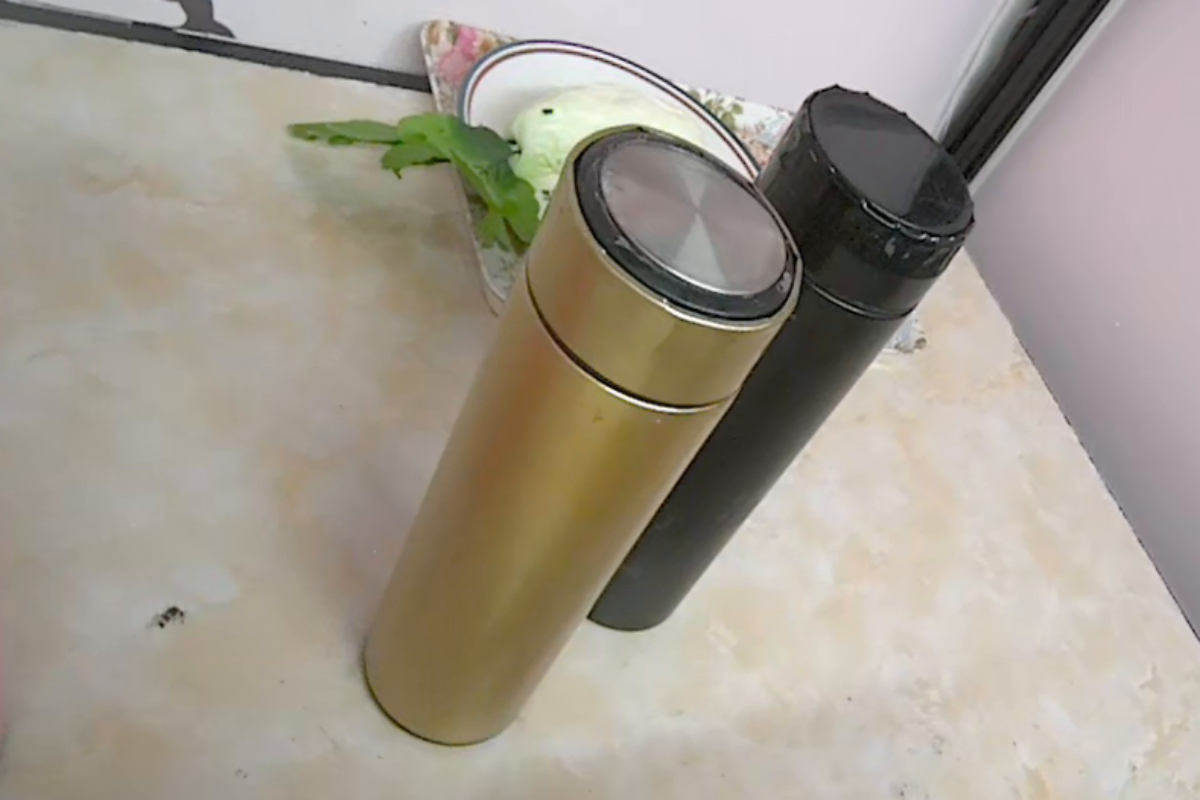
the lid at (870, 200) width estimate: 5.9 centimeters
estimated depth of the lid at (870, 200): 28.7 centimeters
